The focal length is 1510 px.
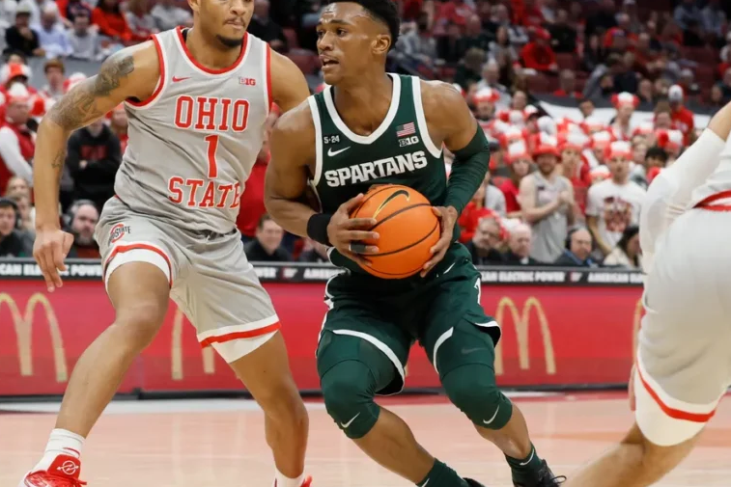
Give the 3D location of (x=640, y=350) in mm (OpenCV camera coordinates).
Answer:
(751, 292, 4123)

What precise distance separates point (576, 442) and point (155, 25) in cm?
1162

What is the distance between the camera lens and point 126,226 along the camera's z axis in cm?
635

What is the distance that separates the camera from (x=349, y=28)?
19.5 feet

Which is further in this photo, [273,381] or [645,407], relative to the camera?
[273,381]

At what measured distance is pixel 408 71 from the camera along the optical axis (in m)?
22.2

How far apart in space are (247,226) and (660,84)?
12441 mm

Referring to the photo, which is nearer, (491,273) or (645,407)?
(645,407)

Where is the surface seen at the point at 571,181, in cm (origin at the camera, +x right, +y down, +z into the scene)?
(237, -71, 1741)

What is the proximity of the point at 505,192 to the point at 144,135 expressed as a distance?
10.6 m

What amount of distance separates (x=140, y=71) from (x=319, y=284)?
8249 mm

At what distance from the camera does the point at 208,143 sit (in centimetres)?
653

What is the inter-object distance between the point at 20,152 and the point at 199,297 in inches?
363

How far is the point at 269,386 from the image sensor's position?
6.43 meters

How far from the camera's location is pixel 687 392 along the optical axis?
13.2ft

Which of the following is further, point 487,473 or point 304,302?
point 304,302

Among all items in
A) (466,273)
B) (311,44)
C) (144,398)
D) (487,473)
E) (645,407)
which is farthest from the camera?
(311,44)

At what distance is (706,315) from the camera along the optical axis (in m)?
3.91

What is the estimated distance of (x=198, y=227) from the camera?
21.2 feet

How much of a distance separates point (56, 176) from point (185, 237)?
1.97 feet

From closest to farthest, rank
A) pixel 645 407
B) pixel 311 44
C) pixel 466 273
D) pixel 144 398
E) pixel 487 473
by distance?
pixel 645 407
pixel 466 273
pixel 487 473
pixel 144 398
pixel 311 44

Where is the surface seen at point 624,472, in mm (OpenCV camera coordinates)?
(709, 627, 4134)

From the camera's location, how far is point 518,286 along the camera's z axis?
15506 mm
